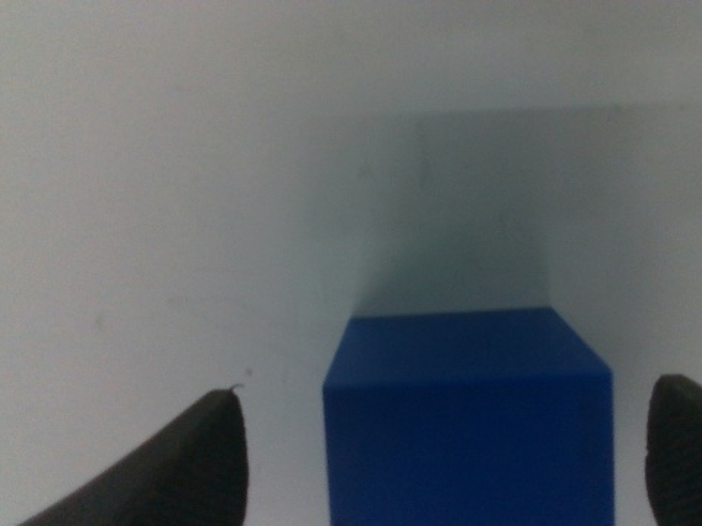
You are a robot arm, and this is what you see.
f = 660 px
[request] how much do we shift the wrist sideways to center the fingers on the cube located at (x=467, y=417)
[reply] Right: 0.4cm.
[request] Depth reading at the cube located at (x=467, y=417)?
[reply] 11.7cm.
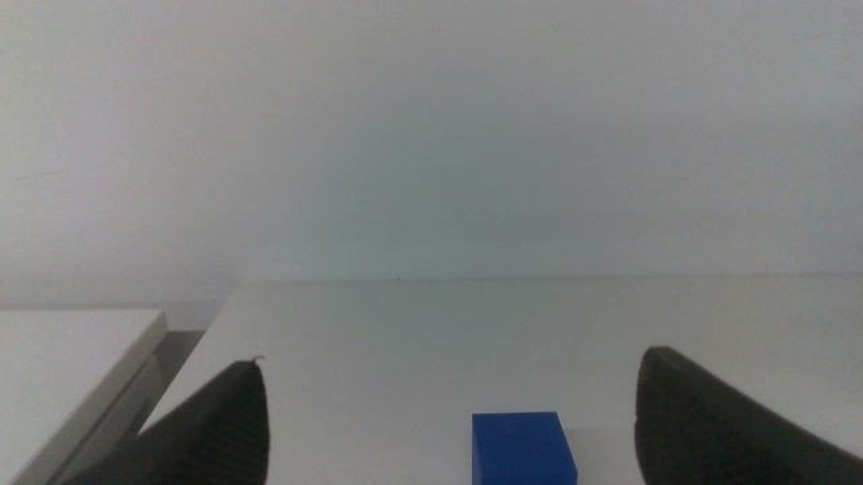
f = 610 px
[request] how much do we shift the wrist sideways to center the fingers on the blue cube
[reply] Right: 4.7cm.
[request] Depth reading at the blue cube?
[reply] 33.5cm.
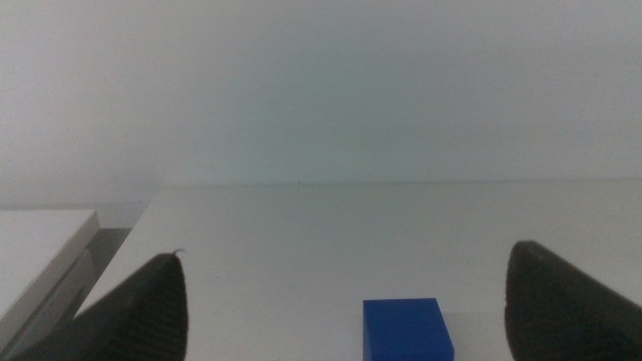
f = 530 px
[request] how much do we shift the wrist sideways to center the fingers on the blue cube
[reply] Right: 4.6cm.
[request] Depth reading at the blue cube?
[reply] 33.6cm.
